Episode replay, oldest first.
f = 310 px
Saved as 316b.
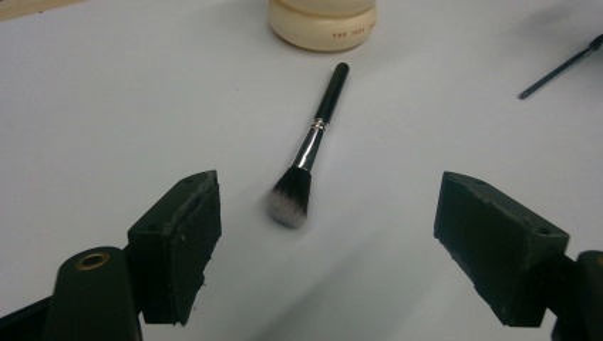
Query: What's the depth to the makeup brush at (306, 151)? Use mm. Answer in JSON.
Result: {"value_mm": 198}
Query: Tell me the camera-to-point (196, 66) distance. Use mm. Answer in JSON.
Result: {"value_mm": 261}
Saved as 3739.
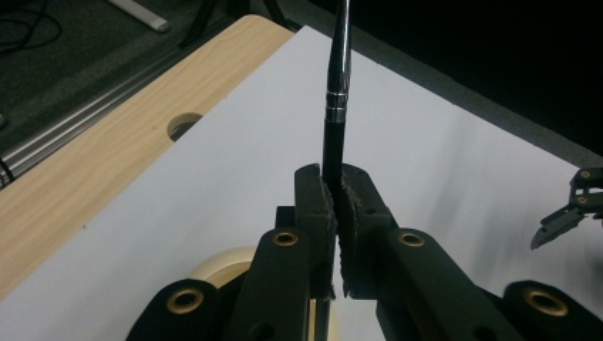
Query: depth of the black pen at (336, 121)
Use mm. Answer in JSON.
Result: {"value_mm": 97}
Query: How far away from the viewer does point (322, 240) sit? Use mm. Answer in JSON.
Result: {"value_mm": 81}
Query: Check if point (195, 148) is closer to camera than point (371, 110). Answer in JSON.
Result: {"value": true}
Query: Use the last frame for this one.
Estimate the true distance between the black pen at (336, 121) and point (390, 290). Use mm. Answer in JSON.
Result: {"value_mm": 51}
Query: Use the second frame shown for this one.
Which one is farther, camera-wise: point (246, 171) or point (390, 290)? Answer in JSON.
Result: {"value": "point (246, 171)"}
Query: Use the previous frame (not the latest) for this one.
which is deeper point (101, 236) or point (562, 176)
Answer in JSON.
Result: {"value": "point (562, 176)"}
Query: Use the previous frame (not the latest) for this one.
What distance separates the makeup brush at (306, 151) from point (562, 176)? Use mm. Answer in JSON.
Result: {"value_mm": 175}
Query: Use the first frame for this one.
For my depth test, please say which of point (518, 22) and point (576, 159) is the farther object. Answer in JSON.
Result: {"value": "point (518, 22)"}
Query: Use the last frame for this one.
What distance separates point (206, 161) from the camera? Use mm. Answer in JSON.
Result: {"value_mm": 324}
